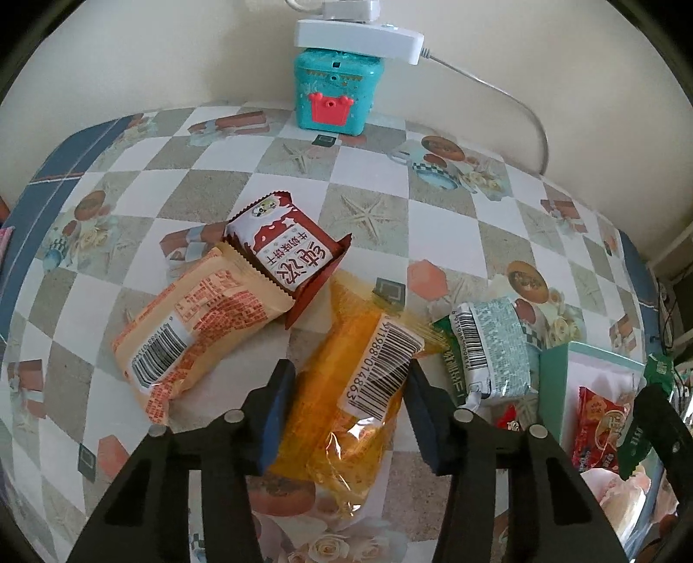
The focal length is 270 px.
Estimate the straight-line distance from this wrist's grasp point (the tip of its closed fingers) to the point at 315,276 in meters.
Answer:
0.048

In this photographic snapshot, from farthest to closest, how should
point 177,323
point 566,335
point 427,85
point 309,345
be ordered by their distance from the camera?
point 427,85
point 566,335
point 309,345
point 177,323

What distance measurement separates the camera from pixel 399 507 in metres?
0.112

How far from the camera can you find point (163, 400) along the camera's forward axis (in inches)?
3.87

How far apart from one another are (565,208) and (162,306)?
0.440m

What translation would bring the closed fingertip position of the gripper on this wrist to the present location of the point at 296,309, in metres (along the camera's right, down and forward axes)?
(-0.024, -0.029, 0.003)

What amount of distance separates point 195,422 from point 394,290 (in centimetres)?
14.4

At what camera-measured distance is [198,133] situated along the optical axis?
0.718 feet

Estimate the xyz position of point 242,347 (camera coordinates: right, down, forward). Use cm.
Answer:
(-5.7, 2.8, 14.0)

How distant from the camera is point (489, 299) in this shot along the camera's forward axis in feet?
0.577

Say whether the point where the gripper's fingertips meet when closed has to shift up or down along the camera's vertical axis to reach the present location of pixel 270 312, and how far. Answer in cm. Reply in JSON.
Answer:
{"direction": "up", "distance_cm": 2.8}

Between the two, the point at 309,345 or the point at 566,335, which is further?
the point at 566,335

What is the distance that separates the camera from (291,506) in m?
0.107

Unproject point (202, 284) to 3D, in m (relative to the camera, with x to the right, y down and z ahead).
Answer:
(-0.071, -0.006, 0.118)

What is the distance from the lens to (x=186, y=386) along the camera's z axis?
4.34 inches

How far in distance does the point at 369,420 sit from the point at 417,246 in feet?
0.430

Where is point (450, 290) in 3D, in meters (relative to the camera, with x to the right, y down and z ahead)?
(0.072, -0.005, 0.174)

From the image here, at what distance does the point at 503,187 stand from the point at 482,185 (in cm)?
3.5

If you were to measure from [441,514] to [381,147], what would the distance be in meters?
0.307

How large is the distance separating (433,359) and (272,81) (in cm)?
33.9

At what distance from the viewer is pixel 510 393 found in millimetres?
123

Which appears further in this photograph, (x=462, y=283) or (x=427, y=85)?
(x=427, y=85)

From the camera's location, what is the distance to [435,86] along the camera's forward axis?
8.72 inches

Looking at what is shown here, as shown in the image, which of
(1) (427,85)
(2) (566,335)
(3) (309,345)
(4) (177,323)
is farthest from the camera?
(1) (427,85)

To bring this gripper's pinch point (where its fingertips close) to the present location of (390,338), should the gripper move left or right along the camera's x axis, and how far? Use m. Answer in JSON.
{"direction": "right", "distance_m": 0.020}

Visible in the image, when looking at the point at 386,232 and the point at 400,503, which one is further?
the point at 386,232

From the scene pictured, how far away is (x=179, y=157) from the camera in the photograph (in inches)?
7.85
